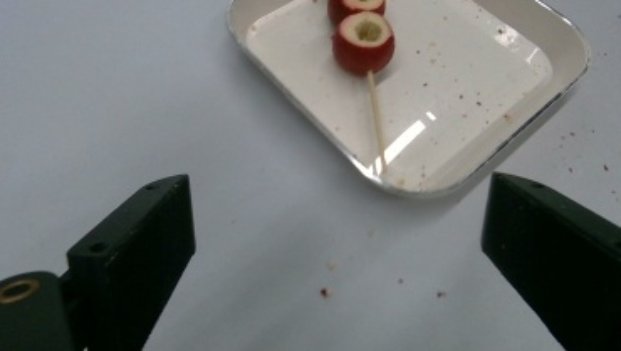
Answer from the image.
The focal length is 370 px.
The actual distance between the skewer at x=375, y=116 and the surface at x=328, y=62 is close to 42 millimetres.
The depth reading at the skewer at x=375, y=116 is 181 millimetres.
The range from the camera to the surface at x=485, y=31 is 213 millimetres.
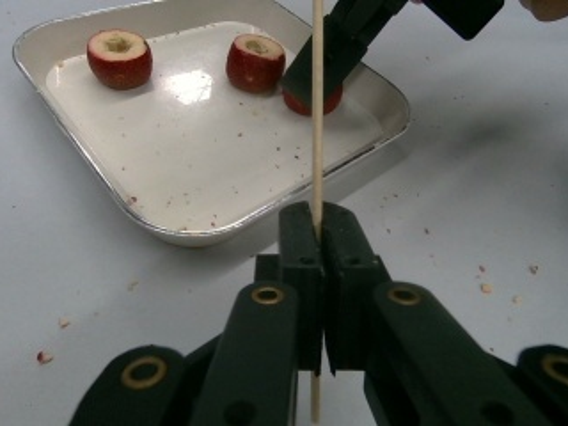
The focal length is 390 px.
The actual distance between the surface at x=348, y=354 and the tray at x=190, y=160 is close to 117 millimetres.
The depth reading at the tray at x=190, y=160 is 167 millimetres.
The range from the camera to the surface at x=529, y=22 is 345 millimetres.
